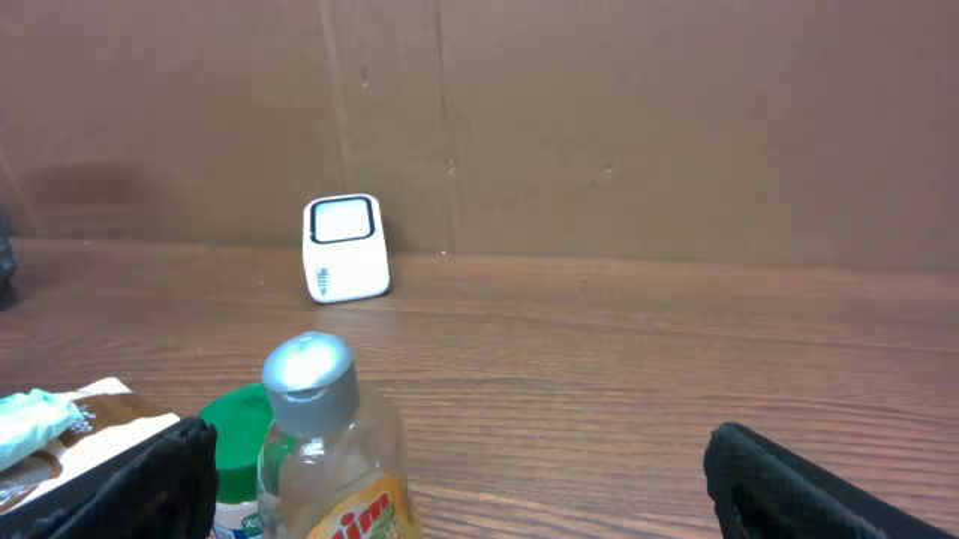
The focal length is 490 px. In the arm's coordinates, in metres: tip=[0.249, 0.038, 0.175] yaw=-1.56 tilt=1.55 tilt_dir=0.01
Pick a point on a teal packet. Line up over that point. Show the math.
Teal packet: at (38, 413)
Going straight down, the gripper lands: below the image
Offset right in the image ≈ -0.291 m
Offset up in the image ≈ 0.170 m
Image right, in the arm's axes = (cos(yaw), sin(yaw)) = (cos(-1.56), sin(-1.56)) = (0.011, -1.000)
Image up, in the arm's axes = (-sin(yaw), cos(yaw)) = (1.000, 0.011)
Move = offset right * image right + offset up * image up = -0.291 * (0.011, -1.000) + 0.170 * (1.000, 0.011) = (0.167, 0.293) m
Target = tip + move = (0.249, 0.038) + (0.167, 0.293) = (0.416, 0.331) m
Distance to move = sqrt(0.167^2 + 0.293^2) = 0.337 m
Lined up before moving (within 0.02 m)? 0.337 >= 0.02, so no
